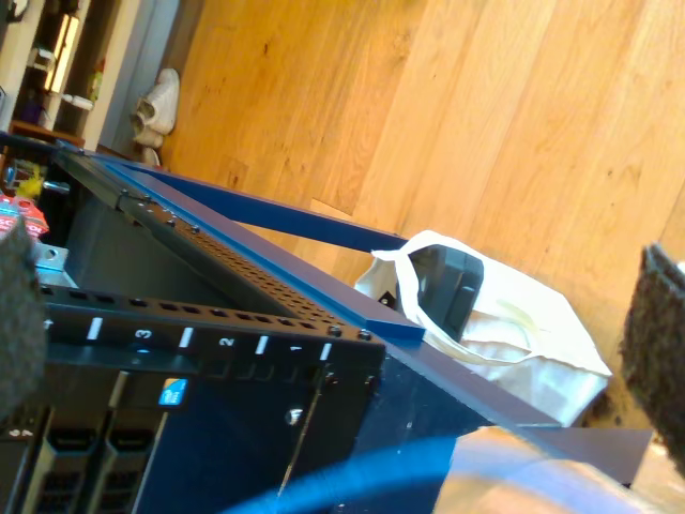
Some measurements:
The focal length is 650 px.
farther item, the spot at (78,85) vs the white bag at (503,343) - the spot at (78,85)
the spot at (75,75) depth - 2.22 metres
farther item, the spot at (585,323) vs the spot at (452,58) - the spot at (452,58)
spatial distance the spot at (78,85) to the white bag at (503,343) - 1.87 metres
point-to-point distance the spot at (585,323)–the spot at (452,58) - 0.64 metres
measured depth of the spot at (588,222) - 1.09 metres
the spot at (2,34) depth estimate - 1.96 metres
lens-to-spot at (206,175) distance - 2.06 metres
